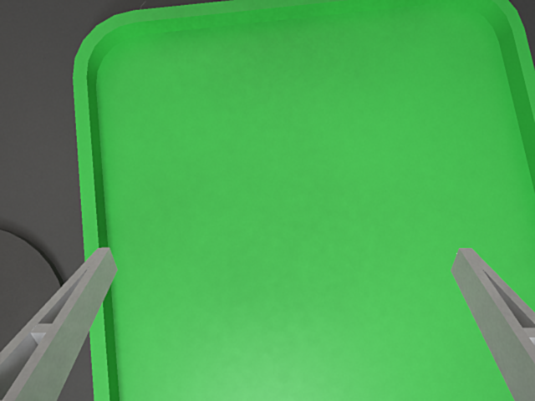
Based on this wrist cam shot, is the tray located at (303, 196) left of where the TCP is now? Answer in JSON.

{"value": false}

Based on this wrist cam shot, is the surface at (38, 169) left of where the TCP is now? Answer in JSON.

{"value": true}

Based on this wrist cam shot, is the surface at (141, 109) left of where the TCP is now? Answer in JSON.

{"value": true}

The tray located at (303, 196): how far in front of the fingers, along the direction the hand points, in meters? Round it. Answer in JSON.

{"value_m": 0.08}

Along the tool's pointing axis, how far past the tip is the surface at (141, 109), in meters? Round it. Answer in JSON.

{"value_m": 0.11}

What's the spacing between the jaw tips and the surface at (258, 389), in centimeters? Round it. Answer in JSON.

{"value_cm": 10}

